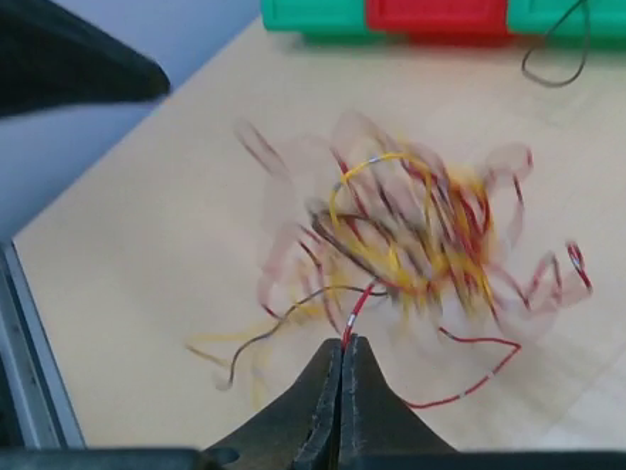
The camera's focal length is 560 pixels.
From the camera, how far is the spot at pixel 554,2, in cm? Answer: I'd estimate 34.0 cm.
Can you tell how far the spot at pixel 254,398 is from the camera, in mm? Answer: It's 323 mm away.
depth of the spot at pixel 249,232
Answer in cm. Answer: The spot at pixel 249,232 sits about 41.4 cm away.
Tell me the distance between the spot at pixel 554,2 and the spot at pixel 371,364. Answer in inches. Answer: Approximately 12.2 in.
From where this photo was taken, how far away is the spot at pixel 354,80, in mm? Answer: The camera is 463 mm from the spot at pixel 354,80.
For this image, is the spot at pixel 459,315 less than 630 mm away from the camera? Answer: yes
